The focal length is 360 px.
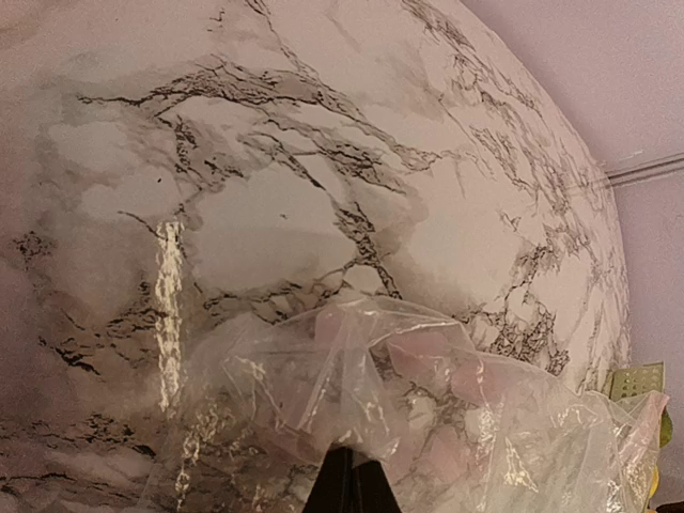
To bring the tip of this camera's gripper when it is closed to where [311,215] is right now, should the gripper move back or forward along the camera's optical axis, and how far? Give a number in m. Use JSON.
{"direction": "forward", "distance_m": 0.026}

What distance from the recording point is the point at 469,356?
0.153m

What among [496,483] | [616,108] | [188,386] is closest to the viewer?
[188,386]

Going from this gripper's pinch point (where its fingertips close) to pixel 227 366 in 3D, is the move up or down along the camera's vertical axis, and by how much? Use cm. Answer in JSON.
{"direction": "up", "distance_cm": 2.5}

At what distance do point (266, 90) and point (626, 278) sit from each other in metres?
0.828

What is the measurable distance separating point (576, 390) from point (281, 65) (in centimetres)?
35.6

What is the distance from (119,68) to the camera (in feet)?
0.266

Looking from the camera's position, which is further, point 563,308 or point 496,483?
point 563,308

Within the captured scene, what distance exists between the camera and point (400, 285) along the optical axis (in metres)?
0.142

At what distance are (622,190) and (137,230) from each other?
0.947m

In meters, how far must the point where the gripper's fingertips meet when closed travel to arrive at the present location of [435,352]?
0.058

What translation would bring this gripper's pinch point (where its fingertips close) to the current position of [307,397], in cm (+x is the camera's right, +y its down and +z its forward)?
(-1.3, -1.6, 0.3)

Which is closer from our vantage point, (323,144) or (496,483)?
(323,144)

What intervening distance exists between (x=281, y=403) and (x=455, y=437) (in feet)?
0.292

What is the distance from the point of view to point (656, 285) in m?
0.609

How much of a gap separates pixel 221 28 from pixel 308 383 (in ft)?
0.403

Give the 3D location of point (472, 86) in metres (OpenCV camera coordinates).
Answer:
(0.088, -0.126, 0.226)

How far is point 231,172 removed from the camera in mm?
102

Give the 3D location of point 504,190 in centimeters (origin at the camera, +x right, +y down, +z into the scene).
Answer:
(10.5, -4.9, 22.5)

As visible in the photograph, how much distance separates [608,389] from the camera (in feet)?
1.307

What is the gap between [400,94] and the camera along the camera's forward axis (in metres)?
0.164

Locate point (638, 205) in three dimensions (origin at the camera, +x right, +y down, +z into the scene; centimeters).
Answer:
(68.4, -13.7, 65.5)

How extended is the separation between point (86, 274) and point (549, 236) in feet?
1.020

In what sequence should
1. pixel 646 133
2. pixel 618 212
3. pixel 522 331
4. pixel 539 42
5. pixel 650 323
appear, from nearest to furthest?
pixel 522 331
pixel 539 42
pixel 646 133
pixel 650 323
pixel 618 212

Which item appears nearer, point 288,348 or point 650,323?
point 288,348

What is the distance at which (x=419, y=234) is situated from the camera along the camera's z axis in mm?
155

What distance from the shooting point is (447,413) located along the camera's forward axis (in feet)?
0.459
